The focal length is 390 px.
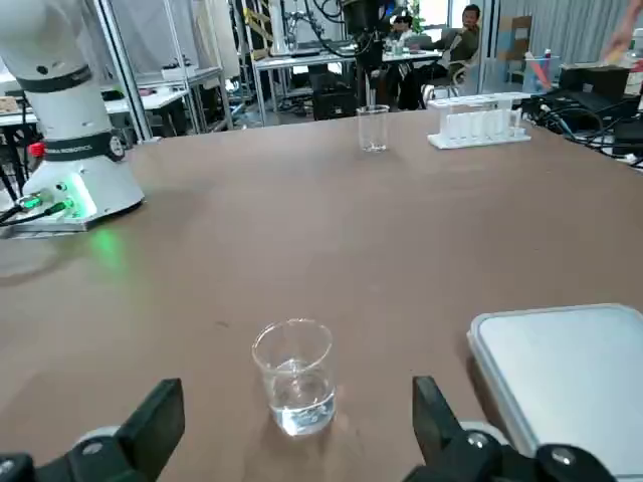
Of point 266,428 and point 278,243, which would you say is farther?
point 278,243

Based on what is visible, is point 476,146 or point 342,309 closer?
point 342,309

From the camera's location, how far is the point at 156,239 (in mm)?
624

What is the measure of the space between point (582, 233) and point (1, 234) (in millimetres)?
954

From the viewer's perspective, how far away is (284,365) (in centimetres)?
31.8

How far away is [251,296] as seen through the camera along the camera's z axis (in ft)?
1.522

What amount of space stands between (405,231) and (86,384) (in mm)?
428

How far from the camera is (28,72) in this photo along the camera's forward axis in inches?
23.14

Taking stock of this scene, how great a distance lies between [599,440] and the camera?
238 millimetres

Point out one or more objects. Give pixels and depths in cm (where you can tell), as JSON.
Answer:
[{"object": "small beaker", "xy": [294, 377]}, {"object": "balance", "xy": [568, 367], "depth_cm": 28.7}]

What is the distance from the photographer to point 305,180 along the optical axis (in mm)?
805

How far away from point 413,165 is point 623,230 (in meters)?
0.402

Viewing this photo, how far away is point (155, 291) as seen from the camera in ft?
1.613

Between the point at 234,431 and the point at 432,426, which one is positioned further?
the point at 234,431

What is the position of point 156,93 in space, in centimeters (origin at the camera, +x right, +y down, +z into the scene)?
(-115.9, -103.7, 268.9)

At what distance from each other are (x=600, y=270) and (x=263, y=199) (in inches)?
20.96

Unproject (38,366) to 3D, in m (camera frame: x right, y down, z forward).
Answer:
(-0.288, 0.125, 0.391)

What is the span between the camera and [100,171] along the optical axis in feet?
2.234
